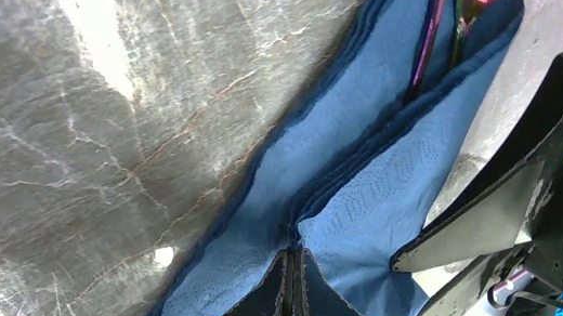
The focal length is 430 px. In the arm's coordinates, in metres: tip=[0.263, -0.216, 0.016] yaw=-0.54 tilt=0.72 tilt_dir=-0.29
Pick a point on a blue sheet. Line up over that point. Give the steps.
Blue sheet: pixel (343, 183)
Going straight down, the gripper lands at: (273, 240)
Offset right in the image ~ 0.022 m
Offset up in the image ~ 0.022 m
Image right, in the arm's axes = (cos(yaw), sin(yaw)) = (cos(-0.54), sin(-0.54)) = (0.858, -0.514)
Image up, in the arm's axes = (-sin(yaw), cos(yaw)) = (0.514, 0.858)
Move = offset right * image right + offset up * image up = 0.022 * (0.858, -0.514) + 0.022 * (0.514, 0.858) = (0.030, 0.008) m
Goal = tip + move = (0.263, -0.216) + (0.030, 0.008) = (0.293, -0.208) m
Distance to move = sqrt(0.030**2 + 0.008**2) = 0.031 m
Lined up already (within 0.02 m)? 0.031 >= 0.02, so no
